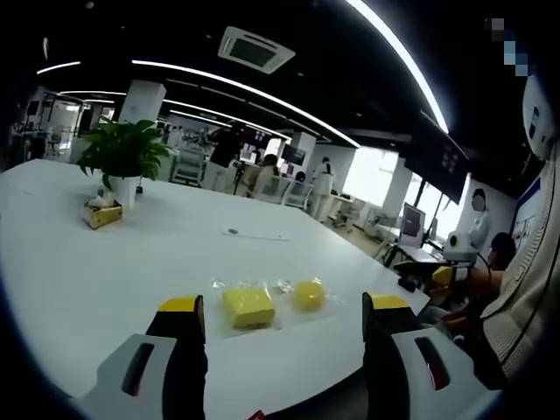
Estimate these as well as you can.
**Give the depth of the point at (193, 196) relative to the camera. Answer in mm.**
927

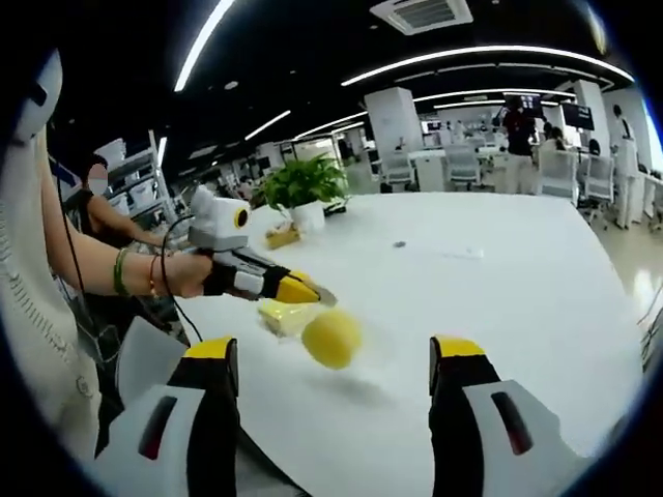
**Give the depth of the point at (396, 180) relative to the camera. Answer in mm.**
3436

